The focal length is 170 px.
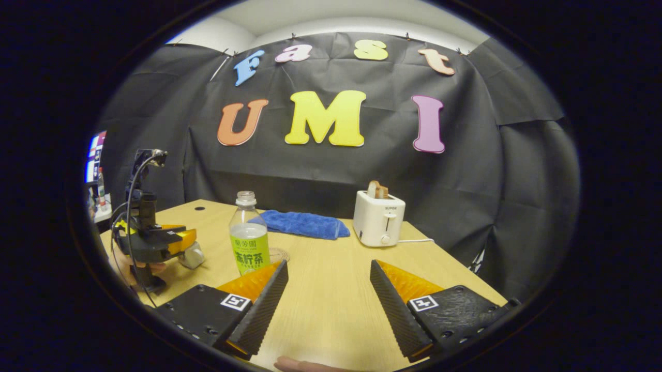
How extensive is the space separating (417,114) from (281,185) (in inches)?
28.09

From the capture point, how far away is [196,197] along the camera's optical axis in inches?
33.52

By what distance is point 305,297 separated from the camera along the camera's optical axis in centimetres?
24.4

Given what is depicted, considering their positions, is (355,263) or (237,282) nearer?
(237,282)

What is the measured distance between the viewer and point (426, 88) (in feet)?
1.863

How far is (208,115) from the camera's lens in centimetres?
79.2

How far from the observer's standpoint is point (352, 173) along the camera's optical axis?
68.7 centimetres

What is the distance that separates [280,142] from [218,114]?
58.7 centimetres

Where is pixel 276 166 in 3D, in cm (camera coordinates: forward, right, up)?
(74.5, -26.1, 12.6)

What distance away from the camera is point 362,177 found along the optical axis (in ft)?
2.232

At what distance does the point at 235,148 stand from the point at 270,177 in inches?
12.21

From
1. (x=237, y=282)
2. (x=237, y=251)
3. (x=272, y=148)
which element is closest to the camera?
(x=237, y=282)

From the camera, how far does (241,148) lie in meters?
0.775

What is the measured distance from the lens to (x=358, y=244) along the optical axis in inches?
19.73

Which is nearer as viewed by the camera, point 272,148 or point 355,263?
point 355,263

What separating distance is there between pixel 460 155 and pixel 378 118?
16.20 inches

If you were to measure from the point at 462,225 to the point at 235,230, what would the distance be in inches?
33.27

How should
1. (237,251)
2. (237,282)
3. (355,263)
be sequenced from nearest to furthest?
(237,282), (237,251), (355,263)

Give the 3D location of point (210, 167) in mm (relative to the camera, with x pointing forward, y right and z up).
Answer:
(806, -742, 154)

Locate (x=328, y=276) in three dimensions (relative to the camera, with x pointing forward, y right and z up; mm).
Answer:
(321, -10, -216)

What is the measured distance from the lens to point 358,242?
0.517 meters

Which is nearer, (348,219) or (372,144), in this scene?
(372,144)

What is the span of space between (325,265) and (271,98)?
91.7cm
